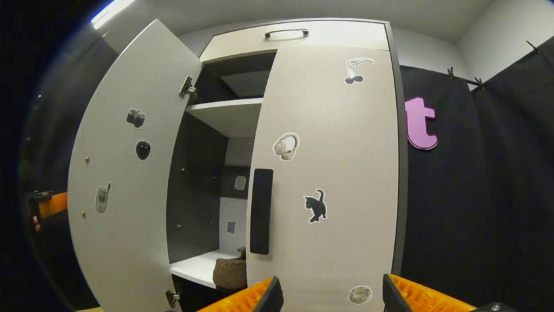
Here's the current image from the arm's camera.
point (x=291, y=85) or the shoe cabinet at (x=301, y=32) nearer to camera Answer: point (x=291, y=85)
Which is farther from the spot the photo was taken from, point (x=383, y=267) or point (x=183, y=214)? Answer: point (x=183, y=214)
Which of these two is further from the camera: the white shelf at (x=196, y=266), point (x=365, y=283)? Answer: the white shelf at (x=196, y=266)
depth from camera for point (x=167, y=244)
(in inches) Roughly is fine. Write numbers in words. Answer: seventeen inches
